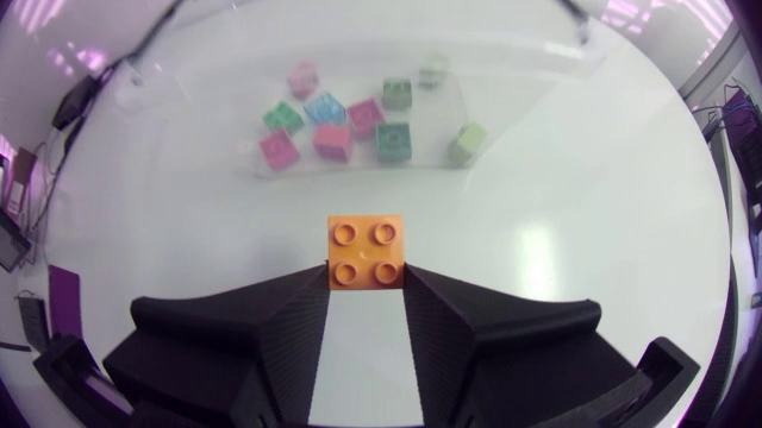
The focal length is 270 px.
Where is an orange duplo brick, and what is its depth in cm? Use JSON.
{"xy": [364, 252], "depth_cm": 10.3}
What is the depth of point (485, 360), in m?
0.039
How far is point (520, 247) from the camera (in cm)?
22.5
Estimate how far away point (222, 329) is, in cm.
3.6
